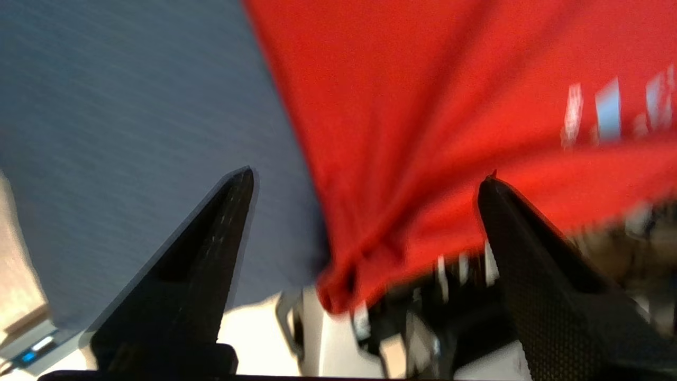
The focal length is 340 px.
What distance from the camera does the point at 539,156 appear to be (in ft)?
0.815

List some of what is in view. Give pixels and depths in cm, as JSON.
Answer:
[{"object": "red cloth", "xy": [423, 106], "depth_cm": 21.5}]

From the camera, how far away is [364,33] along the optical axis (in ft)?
0.639

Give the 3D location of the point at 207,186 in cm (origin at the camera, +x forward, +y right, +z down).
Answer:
(19.6, -7.5, -0.5)

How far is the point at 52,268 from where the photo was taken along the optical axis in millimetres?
215

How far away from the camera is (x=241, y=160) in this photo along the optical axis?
0.197m

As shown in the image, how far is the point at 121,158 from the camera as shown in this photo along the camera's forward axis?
7.12 inches

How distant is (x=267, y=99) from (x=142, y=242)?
0.112 metres

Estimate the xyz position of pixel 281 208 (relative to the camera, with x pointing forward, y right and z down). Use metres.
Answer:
(0.216, -0.036, 0.009)

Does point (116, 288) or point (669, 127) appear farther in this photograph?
point (669, 127)

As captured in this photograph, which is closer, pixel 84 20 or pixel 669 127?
pixel 84 20

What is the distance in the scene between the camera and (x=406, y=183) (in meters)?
0.222

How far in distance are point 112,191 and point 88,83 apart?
0.186ft

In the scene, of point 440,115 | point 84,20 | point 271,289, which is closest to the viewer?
point 84,20

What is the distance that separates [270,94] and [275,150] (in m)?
0.031

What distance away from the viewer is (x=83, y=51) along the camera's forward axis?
0.161 metres

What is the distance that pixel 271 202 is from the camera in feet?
0.696

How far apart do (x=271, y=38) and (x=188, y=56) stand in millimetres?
44
